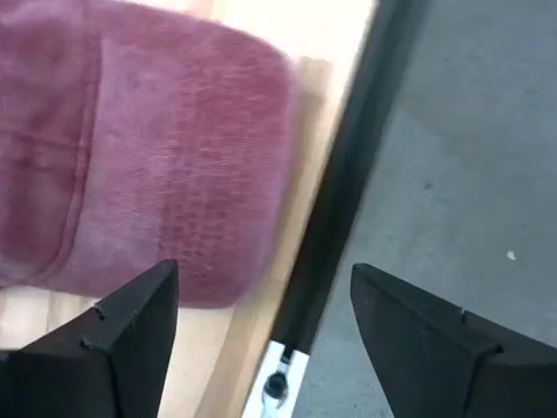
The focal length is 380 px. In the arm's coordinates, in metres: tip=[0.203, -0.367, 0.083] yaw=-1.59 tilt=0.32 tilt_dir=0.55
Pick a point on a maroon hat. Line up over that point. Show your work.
Maroon hat: at (78, 125)
Where the gripper would land: (284, 240)
Offset right in the picture ~ -0.077 m
Offset up in the picture ~ 0.050 m
Picture right, in the arm's axes = (cos(yaw), sin(yaw)) = (cos(-1.59), sin(-1.59)) = (-0.019, -1.000)
Picture up, in the arm's axes = (-sin(yaw), cos(yaw)) = (1.000, -0.019)
Move = offset right * picture right + offset up * picture up = -0.077 * (-0.019, -1.000) + 0.050 * (1.000, -0.019) = (0.051, 0.076) m
Goal = tip + move = (0.203, -0.367) + (0.051, 0.076) = (0.254, -0.291) m
Length of the move = sqrt(0.051**2 + 0.076**2) = 0.092 m
Lined up before the move (within 0.02 m)? 0.092 >= 0.02, so no
